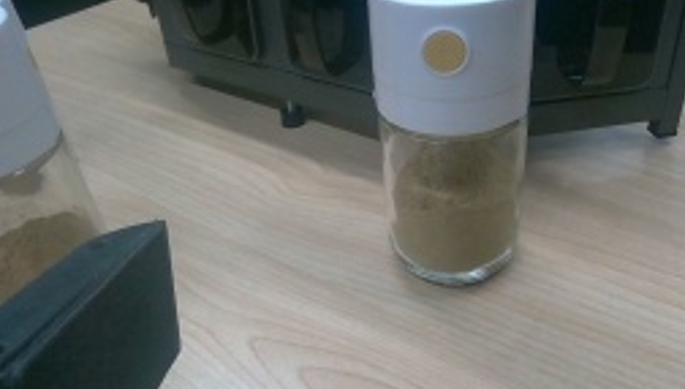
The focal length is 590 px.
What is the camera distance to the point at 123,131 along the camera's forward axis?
1.379 ft

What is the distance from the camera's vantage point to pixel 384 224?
1.011 feet

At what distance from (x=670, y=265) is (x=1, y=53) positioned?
0.28 metres

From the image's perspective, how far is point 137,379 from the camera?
0.281 feet

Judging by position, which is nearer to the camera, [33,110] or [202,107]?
[33,110]

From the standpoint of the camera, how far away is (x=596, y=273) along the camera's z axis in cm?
25.9

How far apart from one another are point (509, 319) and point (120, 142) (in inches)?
11.23

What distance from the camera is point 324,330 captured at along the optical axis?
0.826ft

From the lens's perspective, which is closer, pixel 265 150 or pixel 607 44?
pixel 607 44

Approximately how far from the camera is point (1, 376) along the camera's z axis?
6.2cm

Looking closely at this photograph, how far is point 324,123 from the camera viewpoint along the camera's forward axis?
40.7 cm

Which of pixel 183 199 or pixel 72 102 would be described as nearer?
pixel 183 199

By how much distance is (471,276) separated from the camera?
255 millimetres

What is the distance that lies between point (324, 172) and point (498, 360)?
16.7 centimetres

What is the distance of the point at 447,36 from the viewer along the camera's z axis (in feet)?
0.63

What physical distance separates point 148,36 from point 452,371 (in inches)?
19.52

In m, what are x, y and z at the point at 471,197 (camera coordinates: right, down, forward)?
(0.052, 0.001, 0.233)

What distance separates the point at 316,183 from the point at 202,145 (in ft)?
0.32

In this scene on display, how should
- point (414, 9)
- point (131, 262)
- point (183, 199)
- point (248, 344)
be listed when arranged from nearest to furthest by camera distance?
point (131, 262), point (414, 9), point (248, 344), point (183, 199)

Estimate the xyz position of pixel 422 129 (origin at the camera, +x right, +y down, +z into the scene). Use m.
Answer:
(0.030, -0.024, 0.216)

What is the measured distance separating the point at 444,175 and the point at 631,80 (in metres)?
0.15

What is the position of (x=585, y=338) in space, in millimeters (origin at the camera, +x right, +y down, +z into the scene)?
(98, 58, 230)

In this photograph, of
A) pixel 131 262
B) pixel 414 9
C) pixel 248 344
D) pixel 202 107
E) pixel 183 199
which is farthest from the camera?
pixel 202 107
